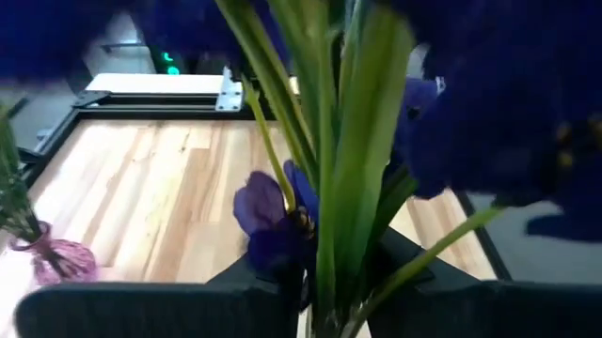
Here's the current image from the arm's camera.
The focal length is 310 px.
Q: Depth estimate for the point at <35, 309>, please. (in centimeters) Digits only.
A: 3.5
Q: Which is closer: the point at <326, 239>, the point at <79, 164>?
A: point at <326, 239>
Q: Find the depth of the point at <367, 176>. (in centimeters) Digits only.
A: 7.0
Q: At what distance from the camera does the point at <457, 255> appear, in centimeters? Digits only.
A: 45.8
